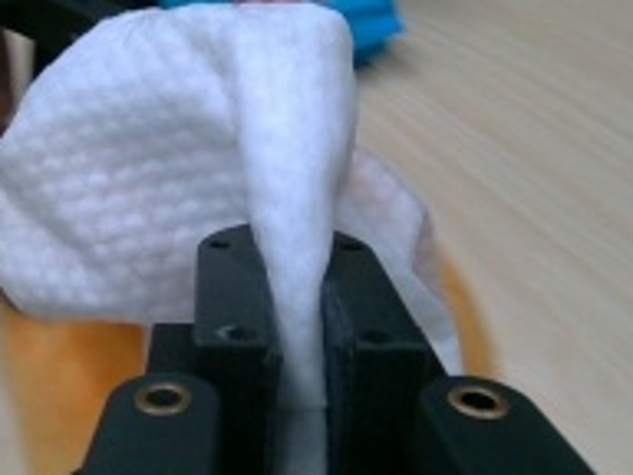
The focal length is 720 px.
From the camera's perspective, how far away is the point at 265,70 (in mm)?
101

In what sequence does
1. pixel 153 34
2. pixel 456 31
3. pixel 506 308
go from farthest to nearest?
pixel 456 31, pixel 506 308, pixel 153 34

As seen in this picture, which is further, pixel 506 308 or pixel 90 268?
pixel 506 308

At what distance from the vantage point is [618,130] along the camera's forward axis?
1.185ft

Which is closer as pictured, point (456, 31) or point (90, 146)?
point (90, 146)

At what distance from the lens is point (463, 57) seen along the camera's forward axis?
408mm

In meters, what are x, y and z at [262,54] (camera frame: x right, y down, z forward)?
(-0.008, -0.026, 0.103)

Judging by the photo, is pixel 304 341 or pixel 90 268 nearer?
pixel 304 341

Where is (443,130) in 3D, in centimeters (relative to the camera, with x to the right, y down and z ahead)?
(5.9, -5.2, 35.7)

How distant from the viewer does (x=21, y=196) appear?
0.418 ft

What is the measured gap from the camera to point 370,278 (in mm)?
91

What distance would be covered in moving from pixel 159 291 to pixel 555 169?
25.3 centimetres

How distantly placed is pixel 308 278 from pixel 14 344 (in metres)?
0.199

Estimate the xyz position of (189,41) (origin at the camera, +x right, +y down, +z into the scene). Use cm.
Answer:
(-2.0, -3.0, 10.9)

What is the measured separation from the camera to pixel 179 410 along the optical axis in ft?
0.216

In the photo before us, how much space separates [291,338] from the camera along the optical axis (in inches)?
3.52

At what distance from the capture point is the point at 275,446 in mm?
85

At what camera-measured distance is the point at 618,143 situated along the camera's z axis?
35.3cm

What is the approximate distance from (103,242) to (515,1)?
39.5 cm

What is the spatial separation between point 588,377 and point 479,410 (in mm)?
203

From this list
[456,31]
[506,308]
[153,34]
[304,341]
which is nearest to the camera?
[304,341]

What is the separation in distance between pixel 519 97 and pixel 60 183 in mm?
303
